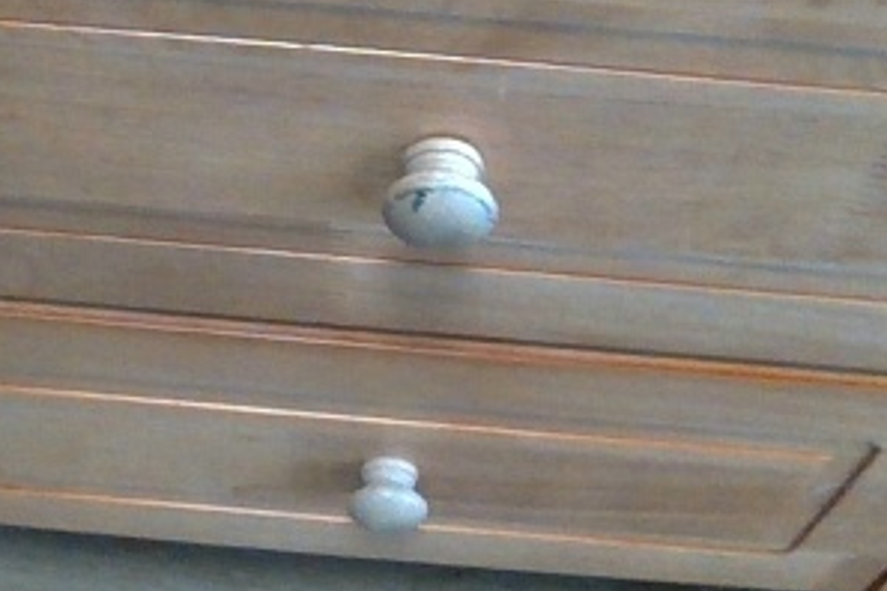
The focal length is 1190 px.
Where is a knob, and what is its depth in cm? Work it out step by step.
Position in the image: (443, 204)
Edges: (440, 138), (440, 246)
Size in the image = 246 - 138 = 108 px
Physical size: about 2.4 cm
Distance from the camera = focal length * physical size / size in the image = 1190 * 2.4 / 108 = 26.4 cm
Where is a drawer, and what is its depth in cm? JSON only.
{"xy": [123, 425], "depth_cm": 38.0}
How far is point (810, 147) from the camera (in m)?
0.261
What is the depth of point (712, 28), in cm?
23.7
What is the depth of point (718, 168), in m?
0.268
